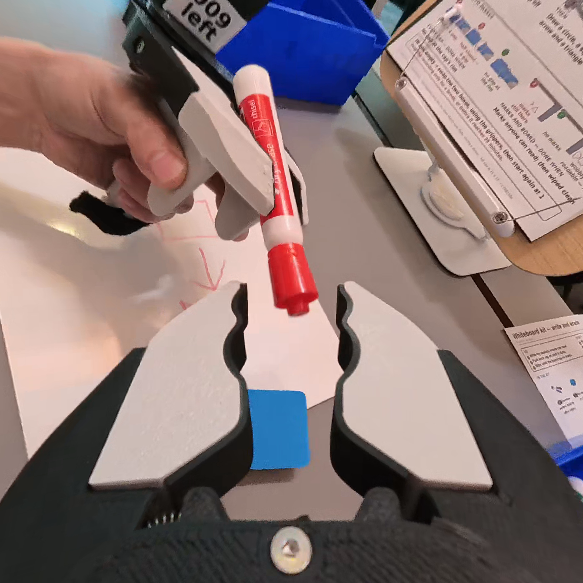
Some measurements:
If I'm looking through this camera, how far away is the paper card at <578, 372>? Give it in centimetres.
44.4cm, roughly.
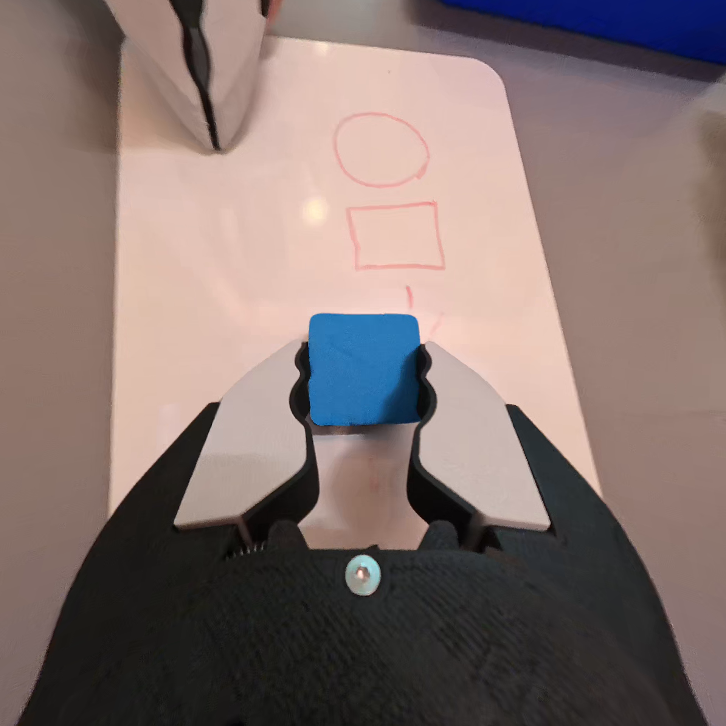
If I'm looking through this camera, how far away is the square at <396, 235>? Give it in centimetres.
17.3cm, roughly.
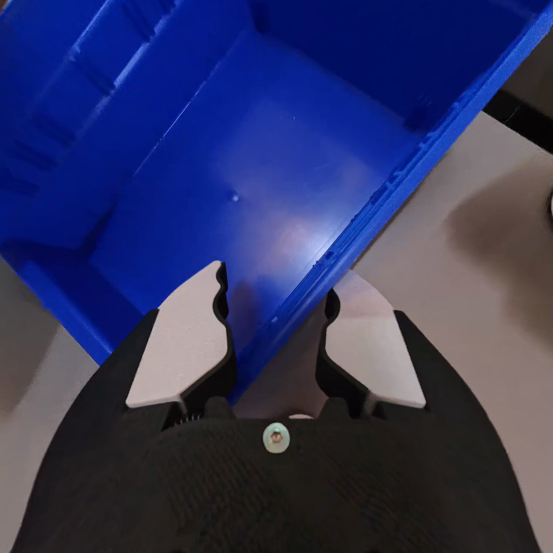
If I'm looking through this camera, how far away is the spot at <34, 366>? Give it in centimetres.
22.3cm, roughly.
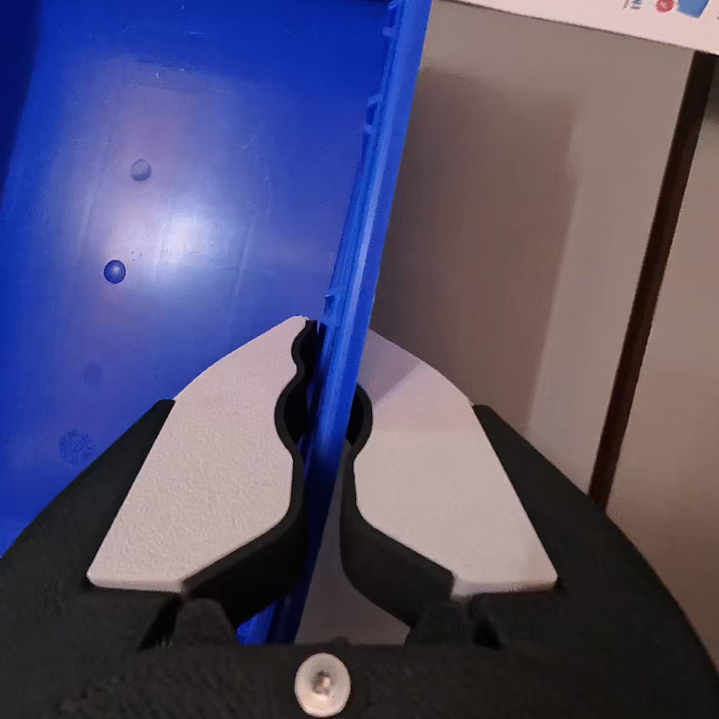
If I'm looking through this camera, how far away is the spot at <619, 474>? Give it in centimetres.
24.5cm, roughly.
